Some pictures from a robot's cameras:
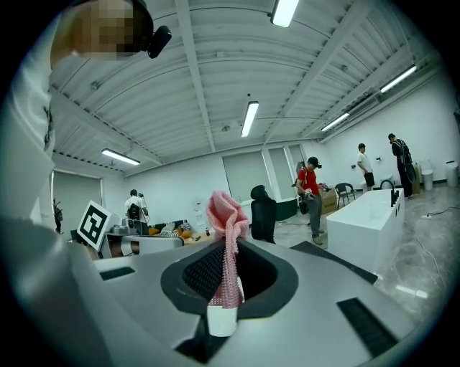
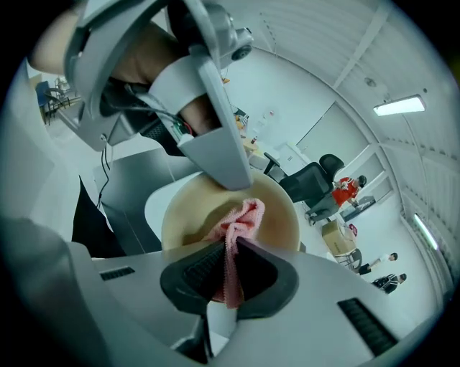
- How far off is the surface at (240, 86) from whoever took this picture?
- 8.9ft, roughly.
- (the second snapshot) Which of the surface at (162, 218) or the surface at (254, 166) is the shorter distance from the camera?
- Looks like the surface at (162, 218).
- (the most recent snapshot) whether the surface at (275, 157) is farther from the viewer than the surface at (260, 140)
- No
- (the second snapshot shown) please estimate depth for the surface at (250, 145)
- 6.3ft, roughly.
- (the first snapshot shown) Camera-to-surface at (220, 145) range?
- Around 12.2ft.
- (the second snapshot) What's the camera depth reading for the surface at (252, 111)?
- The depth is 9.6ft.
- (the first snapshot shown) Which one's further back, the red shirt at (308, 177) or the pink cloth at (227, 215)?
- The red shirt lies farther out.
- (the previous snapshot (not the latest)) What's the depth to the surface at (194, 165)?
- 12.2ft from the camera.
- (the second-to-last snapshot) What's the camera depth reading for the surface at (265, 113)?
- The camera is 8.1ft from the surface at (265, 113).
